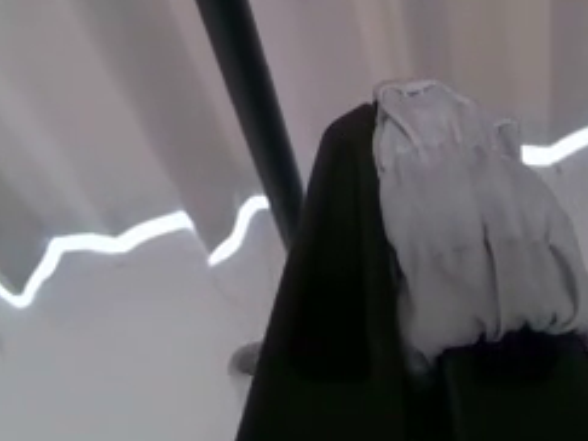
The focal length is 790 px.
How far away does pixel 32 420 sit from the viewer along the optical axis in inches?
55.45

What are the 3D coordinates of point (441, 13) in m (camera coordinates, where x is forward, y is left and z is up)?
(1.176, -0.229, 0.320)

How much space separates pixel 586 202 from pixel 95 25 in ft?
2.92

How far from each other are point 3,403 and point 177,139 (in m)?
0.57

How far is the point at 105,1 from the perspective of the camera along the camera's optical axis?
1.09 m

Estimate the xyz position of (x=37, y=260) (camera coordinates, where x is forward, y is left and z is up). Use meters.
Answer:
(1.586, 0.508, -0.076)

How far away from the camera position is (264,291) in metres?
1.43

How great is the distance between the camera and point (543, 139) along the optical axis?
1.40 metres

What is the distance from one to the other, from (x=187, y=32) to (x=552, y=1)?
561mm

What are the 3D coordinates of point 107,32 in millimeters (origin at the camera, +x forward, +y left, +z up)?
(1123, 268, 273)

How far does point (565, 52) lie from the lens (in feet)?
4.10

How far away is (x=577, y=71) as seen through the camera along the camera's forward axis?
4.247 feet

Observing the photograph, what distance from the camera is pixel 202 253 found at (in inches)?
60.04

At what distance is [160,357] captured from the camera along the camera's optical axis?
1.42 meters

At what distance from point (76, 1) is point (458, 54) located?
1.972 feet

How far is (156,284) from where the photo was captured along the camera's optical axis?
4.950ft
